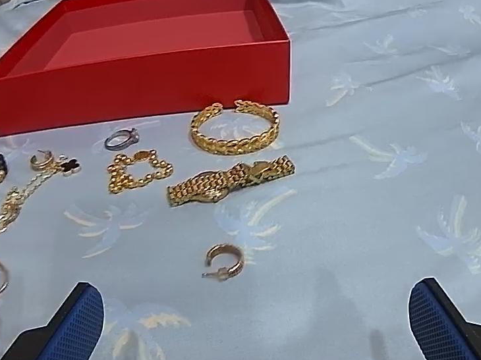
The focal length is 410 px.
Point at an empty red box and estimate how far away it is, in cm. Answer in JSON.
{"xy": [149, 94], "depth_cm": 28.2}
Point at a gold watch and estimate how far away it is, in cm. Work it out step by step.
Location: (232, 181)
Edges: (168, 199), (293, 164)
Span in the image = √((293 − 168)² + (199 − 164)²) = 130 px
Actual span ≈ 7.4 cm
Distance from the camera = focal length × actual span / span in the image = 410 × 7.4 / 130 = 23.3 cm
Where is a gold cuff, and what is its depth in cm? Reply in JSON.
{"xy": [233, 128], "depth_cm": 27.8}
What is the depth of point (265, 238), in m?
0.20
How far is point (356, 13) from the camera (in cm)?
44.9
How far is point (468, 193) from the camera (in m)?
0.22
